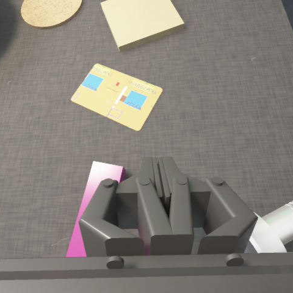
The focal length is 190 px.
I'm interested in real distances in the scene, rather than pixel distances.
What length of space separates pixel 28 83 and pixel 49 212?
0.490ft

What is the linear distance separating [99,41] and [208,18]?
0.133m

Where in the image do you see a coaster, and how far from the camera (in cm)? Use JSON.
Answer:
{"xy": [49, 12], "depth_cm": 24.7}

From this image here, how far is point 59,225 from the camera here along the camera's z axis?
0.163 m

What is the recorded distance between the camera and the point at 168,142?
0.180 m

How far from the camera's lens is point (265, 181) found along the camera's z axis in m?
0.163

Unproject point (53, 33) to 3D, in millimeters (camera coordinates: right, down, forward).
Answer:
(-120, -144, 239)

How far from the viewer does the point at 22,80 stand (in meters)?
0.219

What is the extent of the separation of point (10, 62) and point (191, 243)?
0.284 meters

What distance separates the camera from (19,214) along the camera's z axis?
16.9 cm

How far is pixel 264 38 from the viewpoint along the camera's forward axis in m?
0.211

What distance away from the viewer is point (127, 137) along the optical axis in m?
0.185

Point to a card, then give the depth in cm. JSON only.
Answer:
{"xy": [117, 96], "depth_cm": 20.0}

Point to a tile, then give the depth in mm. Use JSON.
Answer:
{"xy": [140, 20], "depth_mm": 223}

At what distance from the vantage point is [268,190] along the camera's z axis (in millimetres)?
161

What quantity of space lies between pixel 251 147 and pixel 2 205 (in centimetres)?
23.4

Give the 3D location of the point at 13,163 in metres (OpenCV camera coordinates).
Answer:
(-0.134, 0.017, 0.185)
